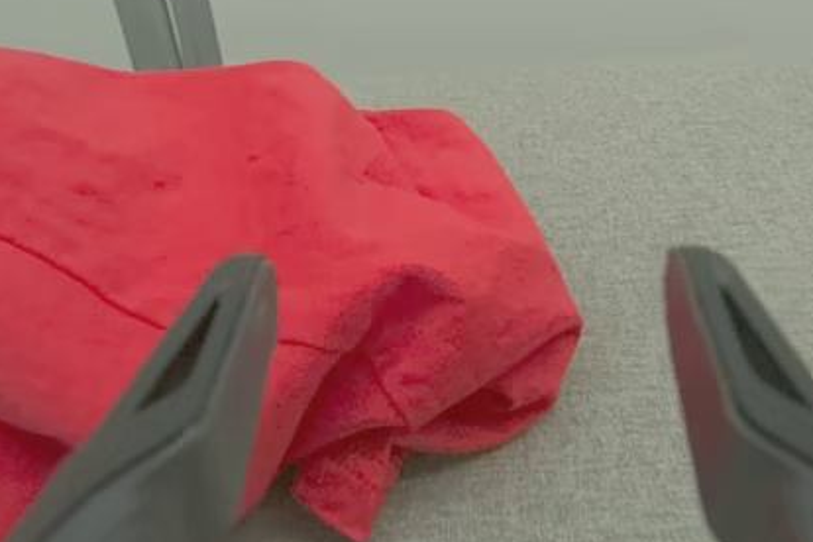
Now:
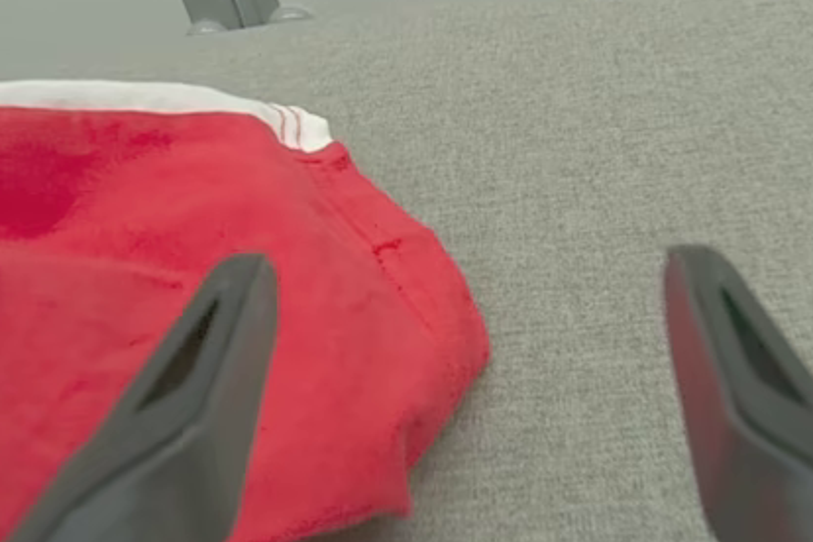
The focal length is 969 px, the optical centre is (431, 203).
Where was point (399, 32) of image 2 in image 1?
hidden
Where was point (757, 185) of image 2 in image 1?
[627, 259]
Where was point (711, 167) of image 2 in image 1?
[591, 242]
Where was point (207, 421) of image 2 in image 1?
on the gripper
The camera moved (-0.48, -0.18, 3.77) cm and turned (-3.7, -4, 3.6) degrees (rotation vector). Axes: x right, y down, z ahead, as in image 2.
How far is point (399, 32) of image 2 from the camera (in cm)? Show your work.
Match in image 1: hidden, so can't triangulate
Estimated depth ≈ 38.3 cm
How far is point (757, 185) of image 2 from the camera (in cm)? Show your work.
Match in image 1: (627, 259)
Lens distortion: small
Without the rotation = (627, 259) rotated by (3.7, 4, -3.6) degrees = (699, 182)
Parallax in x = 699 − 757 = -58 px
Pixels from centre = 699 − 431 = 268 px
Depth = (focal length × move right − pixels from centre × move ahead) / parallax = (969 × (-0.48) − 268 × 3.77) / (-58) = (-465.12 − 1010.36) / (-58) = -1475.48 / (-58) = 25.4 cm
